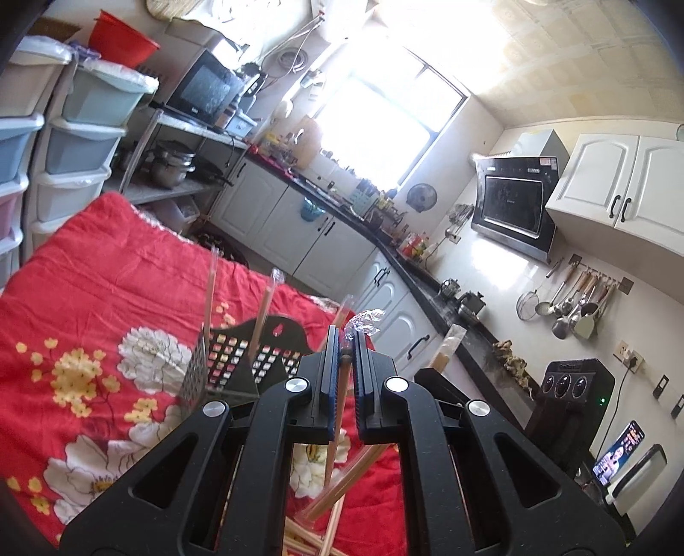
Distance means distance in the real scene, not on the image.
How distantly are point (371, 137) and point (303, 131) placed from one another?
2.241 ft

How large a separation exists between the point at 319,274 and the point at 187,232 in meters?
1.080

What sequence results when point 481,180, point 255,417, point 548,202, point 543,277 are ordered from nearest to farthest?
point 255,417 → point 548,202 → point 543,277 → point 481,180

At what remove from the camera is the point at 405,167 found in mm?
2502

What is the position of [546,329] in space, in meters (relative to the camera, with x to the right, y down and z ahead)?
(1.023, 0.281, 1.003)

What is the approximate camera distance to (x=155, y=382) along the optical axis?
0.821 ft

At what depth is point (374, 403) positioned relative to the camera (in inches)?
2.98

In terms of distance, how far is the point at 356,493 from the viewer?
28.7 cm

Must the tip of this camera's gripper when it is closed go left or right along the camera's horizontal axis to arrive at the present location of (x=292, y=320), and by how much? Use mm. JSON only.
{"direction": "left", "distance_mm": 56}

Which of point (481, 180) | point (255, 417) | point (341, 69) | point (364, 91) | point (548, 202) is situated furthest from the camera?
point (364, 91)

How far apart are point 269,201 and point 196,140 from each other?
780 millimetres

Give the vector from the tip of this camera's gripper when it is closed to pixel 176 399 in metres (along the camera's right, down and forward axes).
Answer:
(-0.208, 0.125, 0.128)

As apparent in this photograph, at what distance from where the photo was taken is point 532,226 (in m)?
1.246

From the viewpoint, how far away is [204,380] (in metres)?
0.203

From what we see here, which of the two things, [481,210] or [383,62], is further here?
[383,62]

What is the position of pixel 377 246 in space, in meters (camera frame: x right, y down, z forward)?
(0.283, -0.208, 2.033)

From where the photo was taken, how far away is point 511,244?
4.777ft

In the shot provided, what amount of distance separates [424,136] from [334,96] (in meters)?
1.019

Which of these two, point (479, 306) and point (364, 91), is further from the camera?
point (364, 91)

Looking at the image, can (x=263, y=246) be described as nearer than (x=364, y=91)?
Yes

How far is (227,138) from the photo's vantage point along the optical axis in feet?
4.190

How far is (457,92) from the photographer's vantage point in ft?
7.406

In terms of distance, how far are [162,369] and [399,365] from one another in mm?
925

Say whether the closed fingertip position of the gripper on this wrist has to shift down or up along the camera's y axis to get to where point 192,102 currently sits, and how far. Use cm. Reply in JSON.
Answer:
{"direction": "up", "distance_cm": 70.6}

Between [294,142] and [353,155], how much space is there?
2.324ft

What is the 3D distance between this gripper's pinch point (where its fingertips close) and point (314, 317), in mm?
545

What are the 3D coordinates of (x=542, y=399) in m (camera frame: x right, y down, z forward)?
(0.191, 0.120, 0.173)
